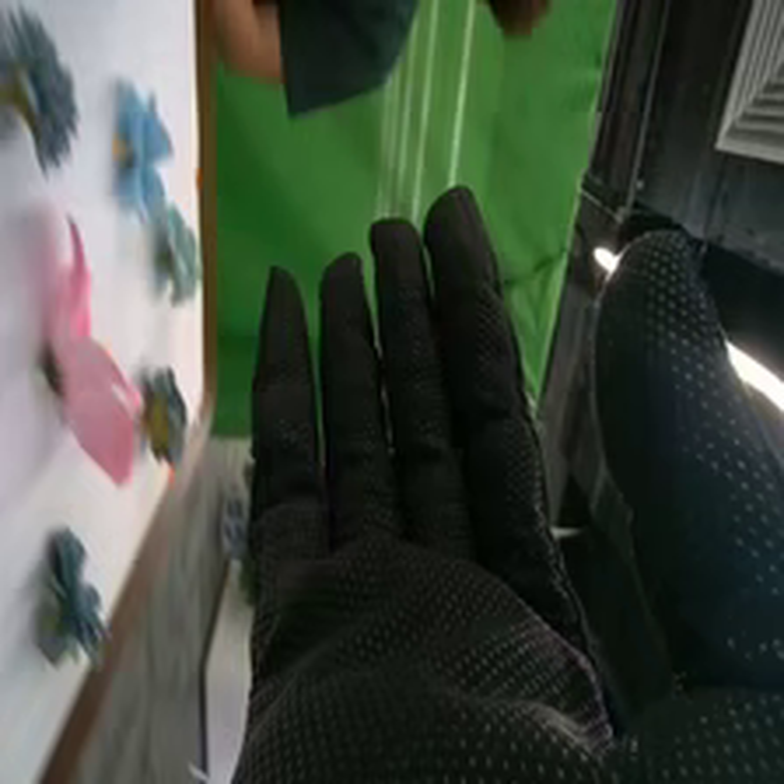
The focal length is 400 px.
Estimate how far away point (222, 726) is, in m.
2.360
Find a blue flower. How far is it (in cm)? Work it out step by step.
Pixel: (141, 141)
Opposite edges: (117, 150), (169, 150)
Span in the image = 169 − 117 = 52 px
Real span ≈ 3.1 cm
Distance = focal length × real span / span in the image = 400 × 3.1 / 52 = 23.8 cm
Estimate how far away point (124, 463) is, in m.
0.209
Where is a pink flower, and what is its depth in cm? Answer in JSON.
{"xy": [103, 407], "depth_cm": 19.9}
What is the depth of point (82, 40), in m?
0.213
